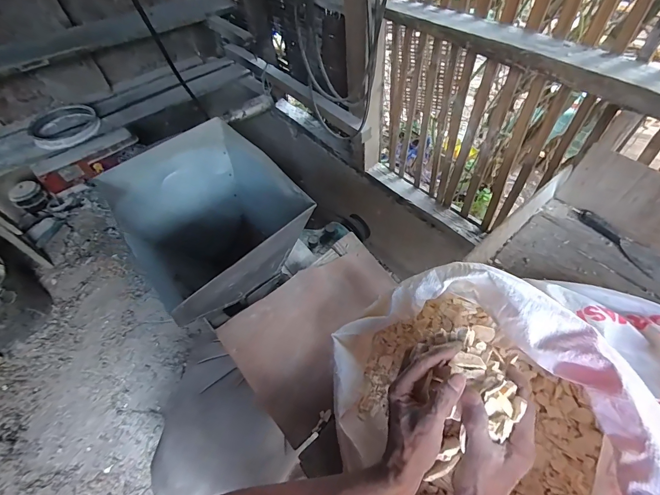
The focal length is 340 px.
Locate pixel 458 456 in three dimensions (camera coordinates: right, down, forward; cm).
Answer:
(13.4, 21.6, 36.4)

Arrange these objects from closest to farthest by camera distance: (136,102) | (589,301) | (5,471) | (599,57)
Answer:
(589,301) < (599,57) < (5,471) < (136,102)

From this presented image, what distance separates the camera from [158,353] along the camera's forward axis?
4.793 feet

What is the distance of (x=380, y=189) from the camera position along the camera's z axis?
1.386m

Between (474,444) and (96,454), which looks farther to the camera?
(96,454)

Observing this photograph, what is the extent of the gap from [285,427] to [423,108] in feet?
3.201

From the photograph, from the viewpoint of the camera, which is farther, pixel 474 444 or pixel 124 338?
pixel 124 338

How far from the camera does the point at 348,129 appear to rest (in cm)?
121.3

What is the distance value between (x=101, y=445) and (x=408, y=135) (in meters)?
1.550

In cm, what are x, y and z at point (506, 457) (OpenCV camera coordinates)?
(18.0, 21.3, 35.5)

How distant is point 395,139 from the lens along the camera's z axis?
1246 millimetres

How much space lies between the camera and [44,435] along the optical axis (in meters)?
1.241

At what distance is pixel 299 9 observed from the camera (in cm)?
101.0

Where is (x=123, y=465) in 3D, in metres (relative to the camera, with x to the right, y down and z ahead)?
(-0.713, 0.748, 1.218)

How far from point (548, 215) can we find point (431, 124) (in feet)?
1.567

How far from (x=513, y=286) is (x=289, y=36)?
1.384m

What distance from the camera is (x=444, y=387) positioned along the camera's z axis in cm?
36.3

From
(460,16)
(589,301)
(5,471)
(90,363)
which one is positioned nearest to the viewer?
(589,301)

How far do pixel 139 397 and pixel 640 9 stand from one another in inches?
70.42

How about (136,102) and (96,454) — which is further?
(136,102)

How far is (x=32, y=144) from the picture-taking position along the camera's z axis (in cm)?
141.7

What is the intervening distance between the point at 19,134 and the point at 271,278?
4.833ft

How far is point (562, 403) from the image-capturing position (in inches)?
20.84
